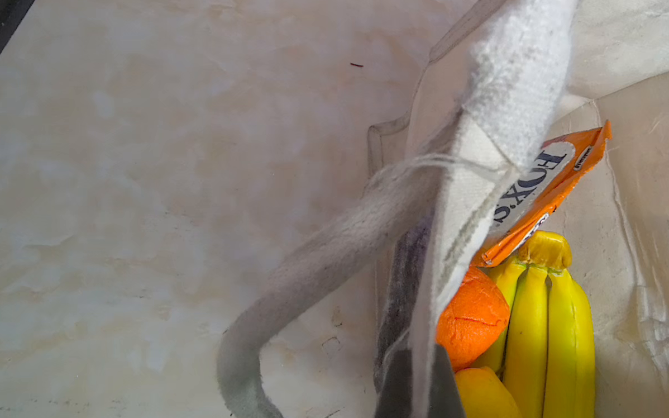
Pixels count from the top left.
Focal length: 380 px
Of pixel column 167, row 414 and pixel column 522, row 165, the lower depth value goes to pixel column 522, row 165.
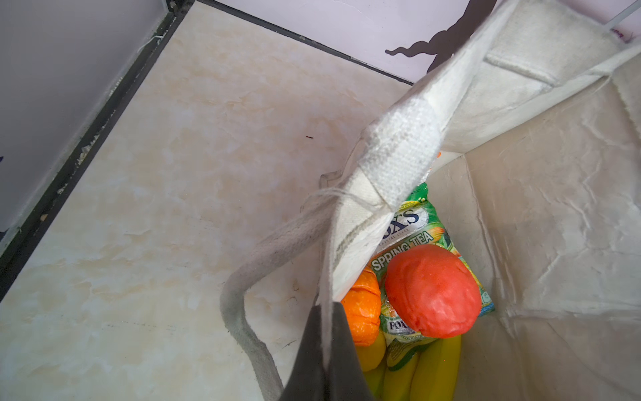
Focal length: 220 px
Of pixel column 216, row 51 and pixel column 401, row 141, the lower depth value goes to pixel column 401, row 141.
